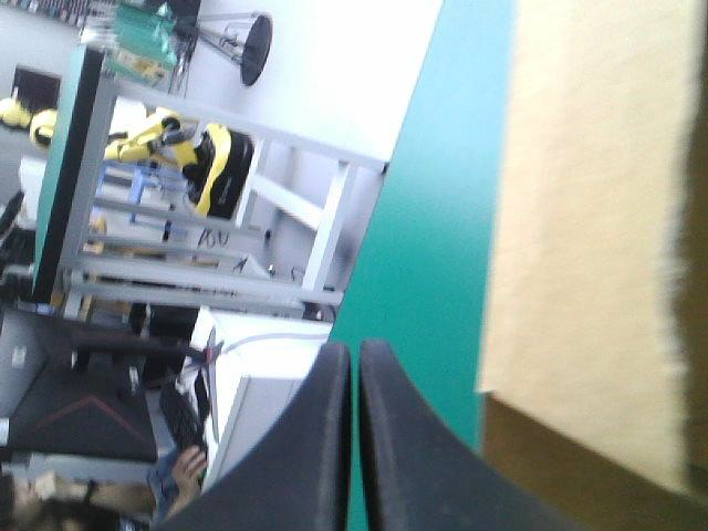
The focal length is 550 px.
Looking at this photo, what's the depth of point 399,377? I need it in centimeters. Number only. 9.8
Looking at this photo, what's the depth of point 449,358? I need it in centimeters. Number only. 48.7
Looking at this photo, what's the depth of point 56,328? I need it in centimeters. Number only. 190.1
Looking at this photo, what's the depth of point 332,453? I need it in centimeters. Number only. 7.6
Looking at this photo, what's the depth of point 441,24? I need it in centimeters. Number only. 61.1
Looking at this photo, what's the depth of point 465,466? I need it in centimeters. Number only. 7.2
